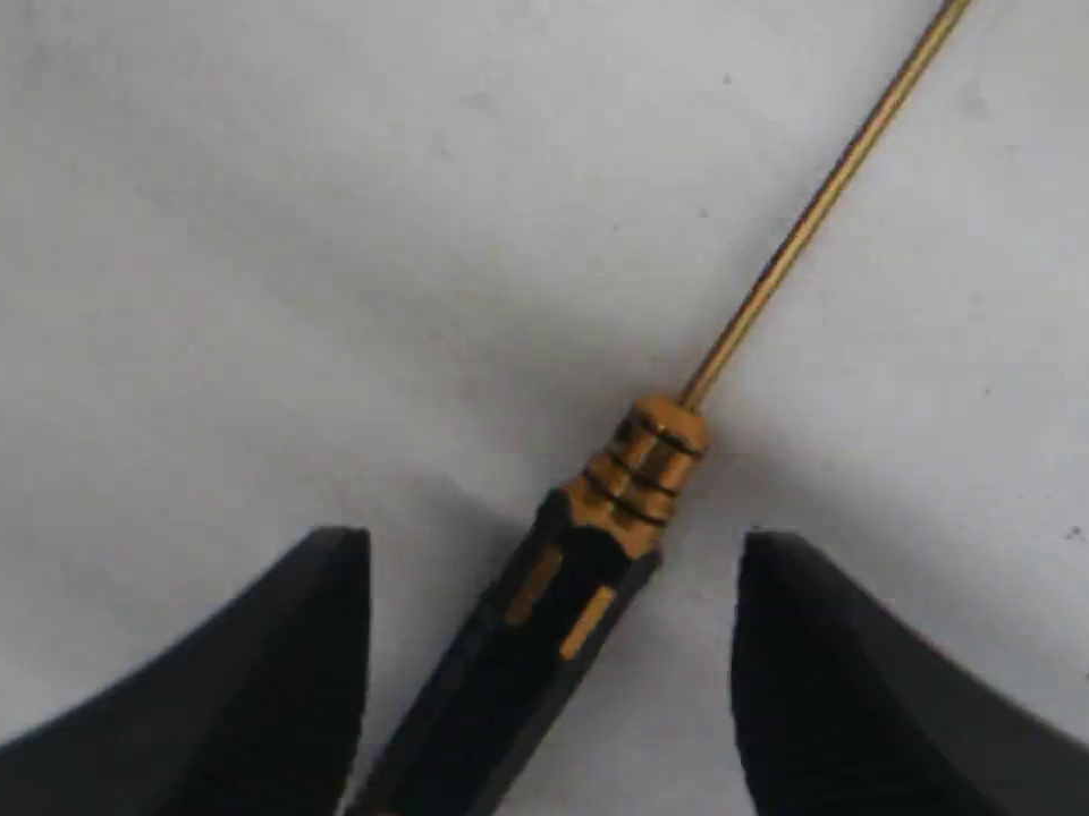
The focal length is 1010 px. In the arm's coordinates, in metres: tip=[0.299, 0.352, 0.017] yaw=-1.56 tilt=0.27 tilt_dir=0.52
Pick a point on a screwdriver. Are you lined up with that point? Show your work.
Screwdriver: at (589, 567)
Going straight down, the gripper lands at: (568, 554)
Error right in the picture ≈ 0.003 m
Error up in the picture ≈ -0.001 m
Picture right, in the arm's axes = (cos(yaw), sin(yaw)) = (cos(-1.56), sin(-1.56)) = (0.011, -1.000)
Picture up, in the arm's axes = (-sin(yaw), cos(yaw)) = (1.000, 0.011)
Move = error right × picture right + error up × picture up = 0.003 × (0.011, -1.000) + (-0.001) × (1.000, 0.011) = (-0.001, -0.003) m
Goal = tip + move = (0.299, 0.352) + (-0.001, -0.003) = (0.298, 0.349) m
Length of the move = √((-0.001)² + (-0.003)²) = 0.003 m
Lined up (within 0.02 m)? 0.003 < 0.02, so yes
